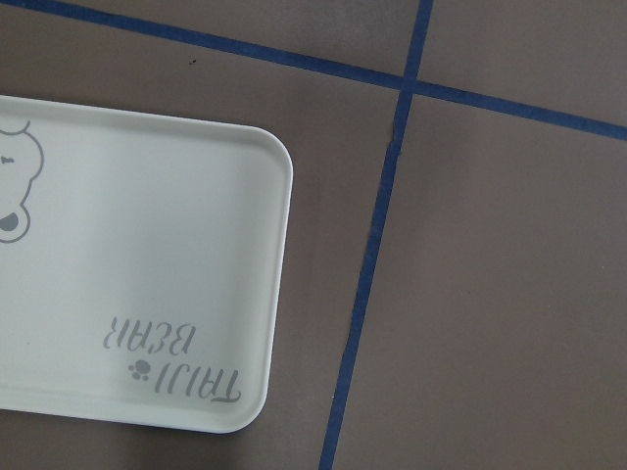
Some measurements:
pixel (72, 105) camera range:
32.7 cm
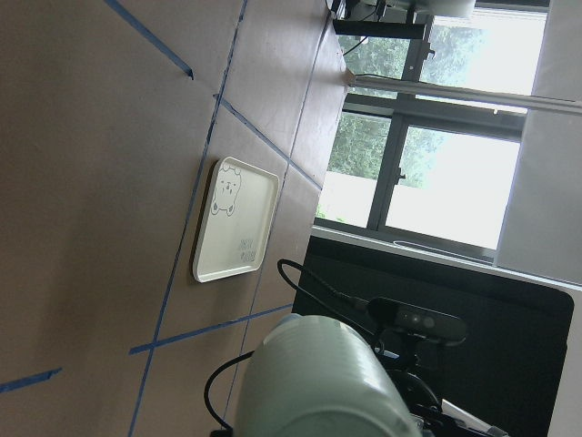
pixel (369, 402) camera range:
12.1 cm
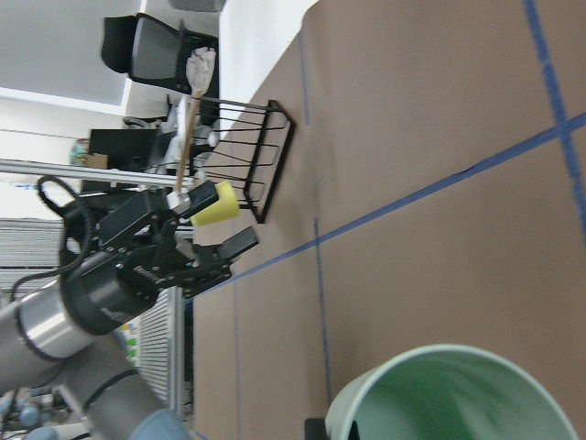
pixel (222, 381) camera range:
107.8 cm
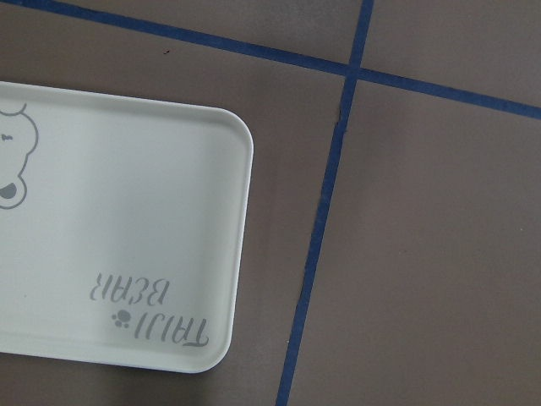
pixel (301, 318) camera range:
34.5 cm
